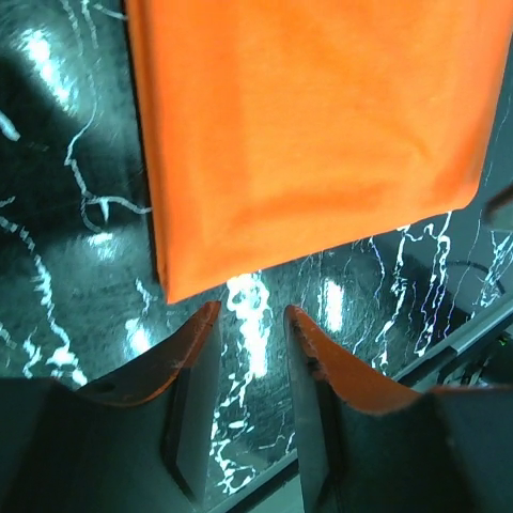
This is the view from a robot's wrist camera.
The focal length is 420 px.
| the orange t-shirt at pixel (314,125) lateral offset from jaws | Right by 26 mm. |
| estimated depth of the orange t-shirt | 179 mm. |
